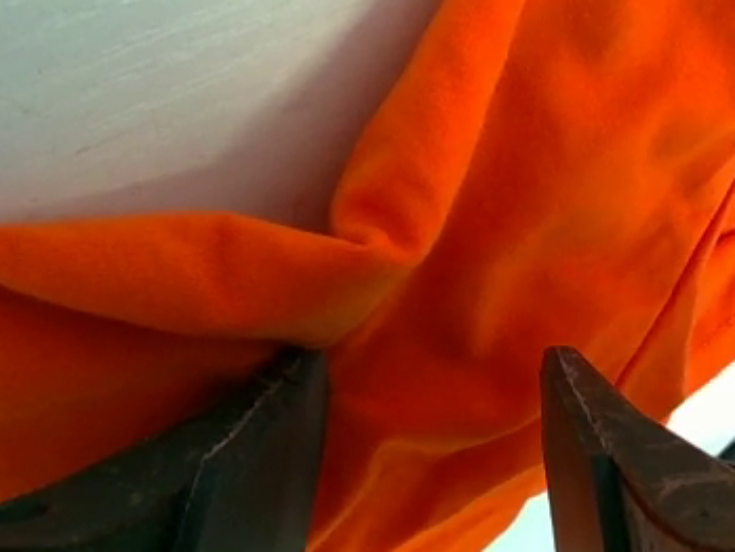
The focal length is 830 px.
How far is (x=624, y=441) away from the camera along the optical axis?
94mm

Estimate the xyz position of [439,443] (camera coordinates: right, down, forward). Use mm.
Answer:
(14, 32, 159)

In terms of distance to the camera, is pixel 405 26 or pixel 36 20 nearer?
pixel 36 20

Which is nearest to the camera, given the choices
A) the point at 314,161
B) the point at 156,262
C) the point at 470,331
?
the point at 156,262

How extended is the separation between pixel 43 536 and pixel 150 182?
5.5 centimetres

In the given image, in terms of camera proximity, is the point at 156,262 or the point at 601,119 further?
the point at 601,119

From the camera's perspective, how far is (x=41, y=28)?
0.090 m

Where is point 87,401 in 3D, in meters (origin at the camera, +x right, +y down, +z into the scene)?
(-0.038, 0.017, 0.118)

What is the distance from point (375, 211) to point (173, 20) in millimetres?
40

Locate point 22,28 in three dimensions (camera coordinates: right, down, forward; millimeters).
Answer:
(-35, -25, 89)

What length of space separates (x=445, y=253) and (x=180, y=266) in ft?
0.175

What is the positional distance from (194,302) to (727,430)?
18.81 inches

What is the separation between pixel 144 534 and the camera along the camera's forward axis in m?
0.073

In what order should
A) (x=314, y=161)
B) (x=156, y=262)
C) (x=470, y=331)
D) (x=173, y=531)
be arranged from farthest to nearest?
(x=470, y=331), (x=314, y=161), (x=156, y=262), (x=173, y=531)

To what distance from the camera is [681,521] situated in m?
0.068

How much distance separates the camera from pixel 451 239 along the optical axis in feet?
0.479

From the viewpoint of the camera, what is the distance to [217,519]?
0.092 metres

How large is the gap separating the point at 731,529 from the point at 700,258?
0.474 feet

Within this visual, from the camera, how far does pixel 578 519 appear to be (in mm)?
99

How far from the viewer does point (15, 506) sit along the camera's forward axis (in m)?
0.081

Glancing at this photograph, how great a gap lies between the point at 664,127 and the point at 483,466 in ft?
0.265

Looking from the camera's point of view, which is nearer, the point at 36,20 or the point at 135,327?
the point at 36,20

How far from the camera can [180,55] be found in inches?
4.02
